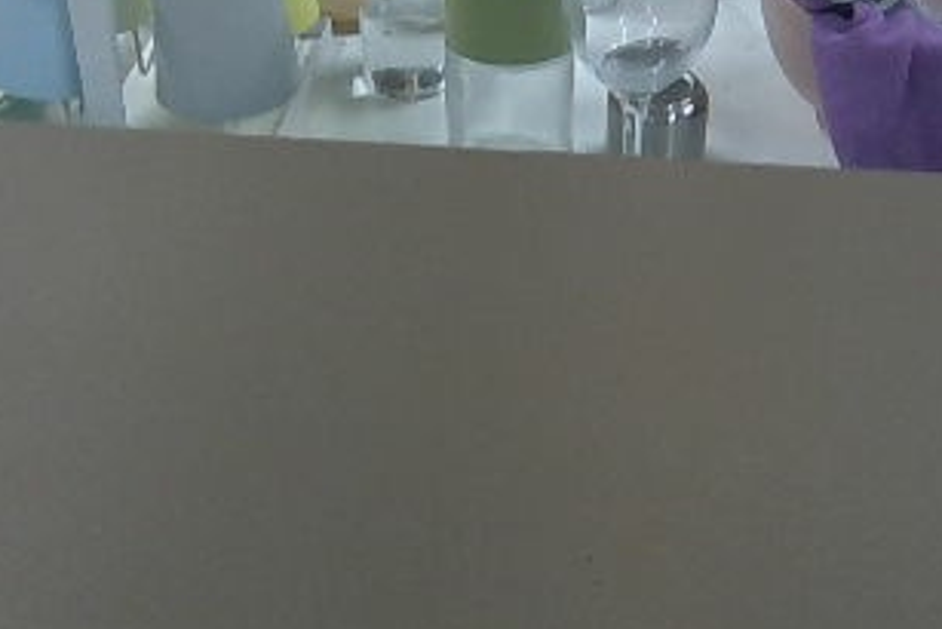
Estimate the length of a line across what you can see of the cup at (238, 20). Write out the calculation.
Physical size ≈ 6.3 cm
Edge pixels: (157, 24), (286, 18)
Apparent size = sqrt((286 - 157)^2 + (24 - 18)^2) = 129 px
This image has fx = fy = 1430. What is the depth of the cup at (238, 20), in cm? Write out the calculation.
Depth = focal length * physical size / apparent size = 1430 * 6.3 / 129 = 69.8 cm
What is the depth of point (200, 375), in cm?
53.0
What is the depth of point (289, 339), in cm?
54.6
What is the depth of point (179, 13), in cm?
69.2
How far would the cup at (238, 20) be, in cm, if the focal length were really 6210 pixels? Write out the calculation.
Depth = focal length * physical size / apparent size = 6210 * 6.3 / 129 = 303.3 cm
